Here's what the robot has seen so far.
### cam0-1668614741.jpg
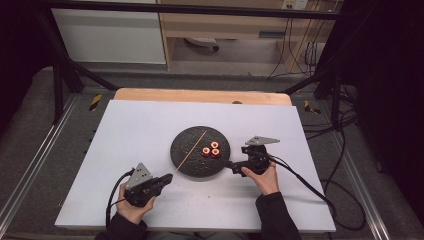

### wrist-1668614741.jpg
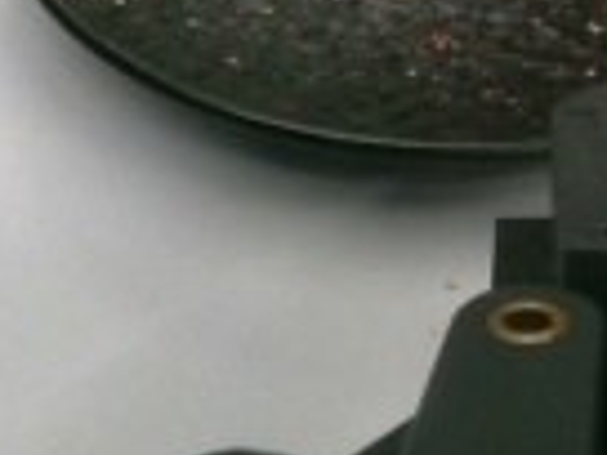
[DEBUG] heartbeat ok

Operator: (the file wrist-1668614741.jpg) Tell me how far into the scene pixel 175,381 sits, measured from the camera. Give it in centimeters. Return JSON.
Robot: {"result_cm": 17.8}
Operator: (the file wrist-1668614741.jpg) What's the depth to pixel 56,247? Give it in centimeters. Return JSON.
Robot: {"result_cm": 19.7}
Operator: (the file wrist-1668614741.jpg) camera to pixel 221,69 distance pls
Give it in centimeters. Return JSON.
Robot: {"result_cm": 19.3}
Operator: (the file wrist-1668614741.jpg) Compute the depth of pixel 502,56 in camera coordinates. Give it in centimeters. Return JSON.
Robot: {"result_cm": 20.2}
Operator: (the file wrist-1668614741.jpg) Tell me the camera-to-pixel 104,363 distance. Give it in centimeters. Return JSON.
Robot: {"result_cm": 18.2}
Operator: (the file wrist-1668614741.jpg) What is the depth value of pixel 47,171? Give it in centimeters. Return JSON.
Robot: {"result_cm": 20.9}
